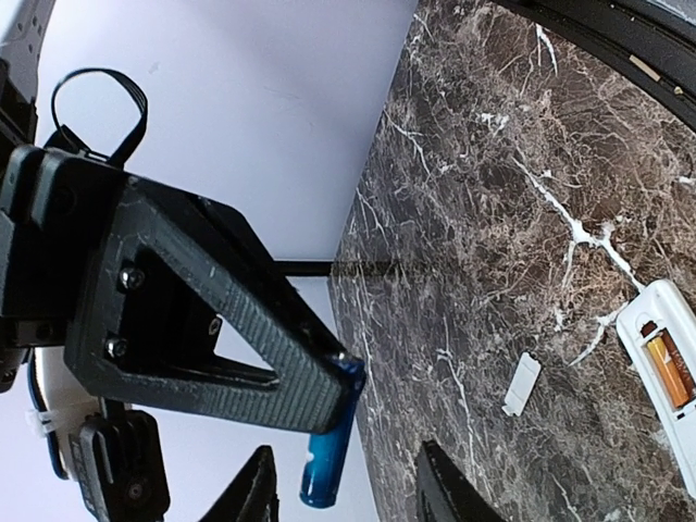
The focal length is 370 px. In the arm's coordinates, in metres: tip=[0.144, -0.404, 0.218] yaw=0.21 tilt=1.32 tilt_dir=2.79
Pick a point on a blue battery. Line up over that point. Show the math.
Blue battery: pixel (322, 473)
Spot straight below the gripper: (680, 360)
Offset right in the image ≈ 0.008 m (measured in the arm's xy plane; from this camera angle, the point appears left of the landing spot)
Offset up in the image ≈ 0.001 m
Image right, in the arm's axes = (cos(yaw), sin(yaw)) = (cos(0.21), sin(0.21)) = (0.978, 0.208)
Image up, in the arm's axes = (-sin(yaw), cos(yaw)) = (-0.208, 0.978)
Move = offset right × image right + offset up × image up = 0.008 × (0.978, 0.208) + 0.001 × (-0.208, 0.978) = (0.008, 0.003) m
Target = tip + move = (0.144, -0.404) + (0.008, 0.003) = (0.152, -0.401) m
Length of the move = √(0.008² + 0.003²) = 0.009 m
Already lined up (within 0.02 m)? 0.009 < 0.02, so yes
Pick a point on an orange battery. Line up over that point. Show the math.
Orange battery: pixel (658, 350)
Spot straight below the gripper: (680, 360)
Offset right in the image ≈ -0.007 m
Offset up in the image ≈ 0.009 m
Image right, in the arm's axes = (cos(yaw), sin(yaw)) = (cos(0.21), sin(0.21)) = (0.978, 0.208)
Image up, in the arm's axes = (-sin(yaw), cos(yaw)) = (-0.208, 0.978)
Move = offset right × image right + offset up × image up = -0.007 × (0.978, 0.208) + 0.009 × (-0.208, 0.978) = (-0.009, 0.007) m
Target = tip + move = (0.144, -0.404) + (-0.009, 0.007) = (0.135, -0.397) m
Length of the move = √((-0.009)² + 0.007²) = 0.011 m
Already lined up (within 0.02 m)? 0.011 < 0.02, so yes
